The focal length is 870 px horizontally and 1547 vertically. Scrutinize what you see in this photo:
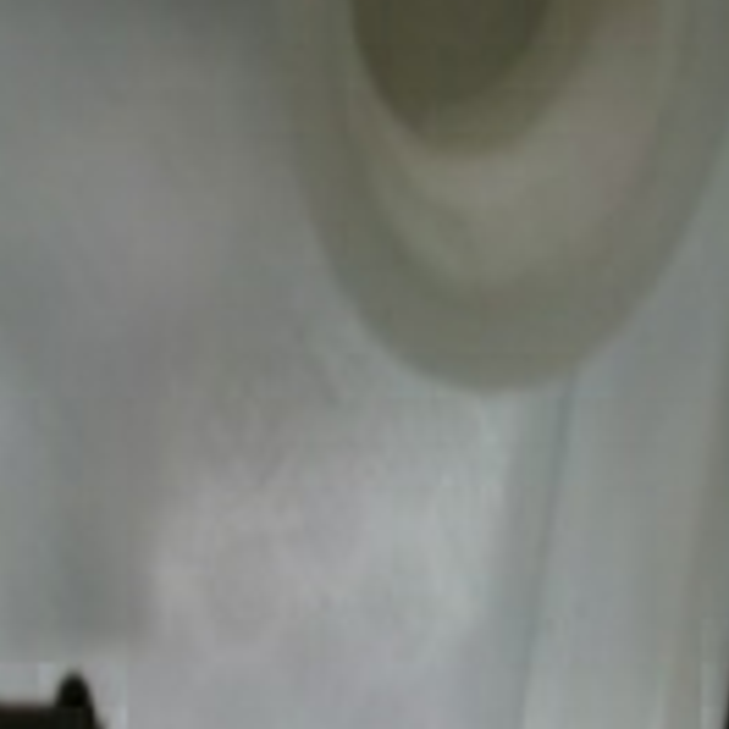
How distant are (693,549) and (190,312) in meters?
0.063

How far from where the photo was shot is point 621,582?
0.108 metres

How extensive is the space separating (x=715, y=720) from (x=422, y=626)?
1.41 inches

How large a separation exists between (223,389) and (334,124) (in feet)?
0.069

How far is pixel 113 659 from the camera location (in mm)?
103

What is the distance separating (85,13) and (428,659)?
57 mm

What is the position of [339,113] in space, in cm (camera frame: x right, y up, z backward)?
(-0.3, 1.4, -8.8)

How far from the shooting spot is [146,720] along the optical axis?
10.5 cm

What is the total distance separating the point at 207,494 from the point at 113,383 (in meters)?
0.012

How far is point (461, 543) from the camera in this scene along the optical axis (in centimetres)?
10.4

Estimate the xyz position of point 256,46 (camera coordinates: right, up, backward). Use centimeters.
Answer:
(-1.1, 1.8, -8.8)

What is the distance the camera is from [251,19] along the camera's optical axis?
0.088 m

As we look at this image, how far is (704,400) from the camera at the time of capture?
103mm

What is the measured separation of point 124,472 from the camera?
9.7 centimetres

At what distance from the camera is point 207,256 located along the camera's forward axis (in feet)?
0.304

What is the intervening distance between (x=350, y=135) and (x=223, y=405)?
23 millimetres

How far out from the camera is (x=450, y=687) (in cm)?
10.9

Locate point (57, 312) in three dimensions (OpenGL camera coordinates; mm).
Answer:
(-32, 3, -92)
